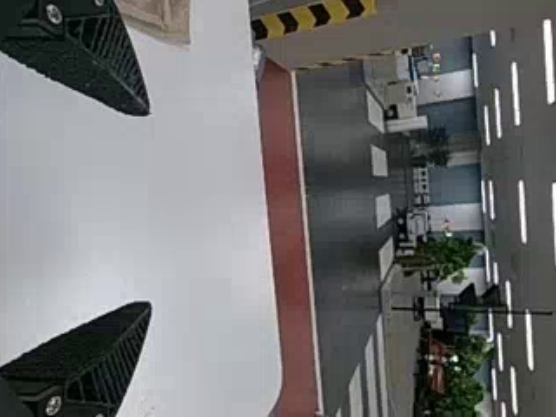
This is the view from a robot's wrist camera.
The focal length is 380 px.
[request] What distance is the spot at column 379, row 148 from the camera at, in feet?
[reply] I'd estimate 24 ft.
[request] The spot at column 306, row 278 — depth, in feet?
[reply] The spot at column 306, row 278 sits about 10 ft away.
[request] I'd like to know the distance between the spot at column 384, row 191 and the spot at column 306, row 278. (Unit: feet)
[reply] Roughly 16 ft in a straight line.
